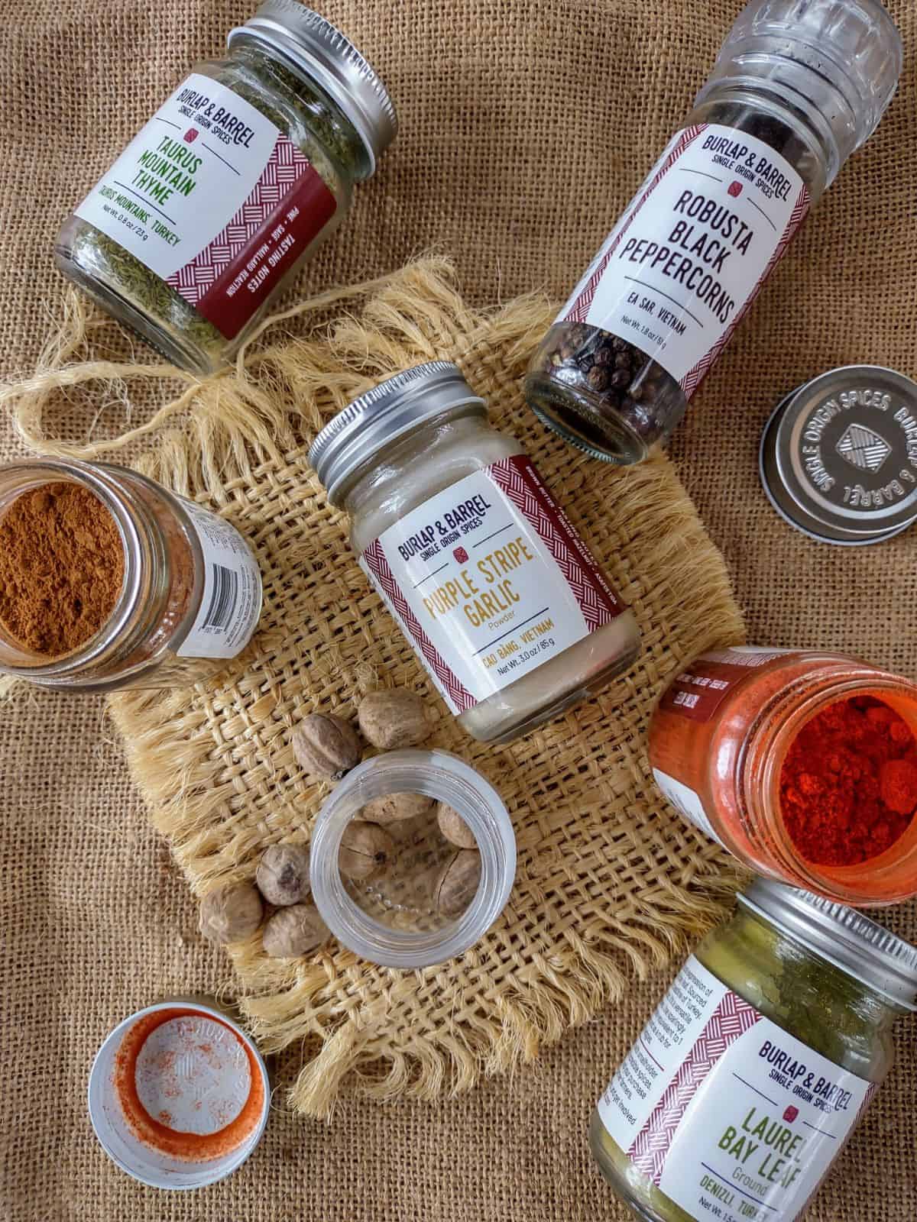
the glass spice jar located at column 471, row 555 or the point at column 199, row 472 farther away:
The point at column 199, row 472
the white paper label located at column 692, row 248 depth estimate:
311 millimetres
camera depth of the point at column 844, row 545:
370 millimetres
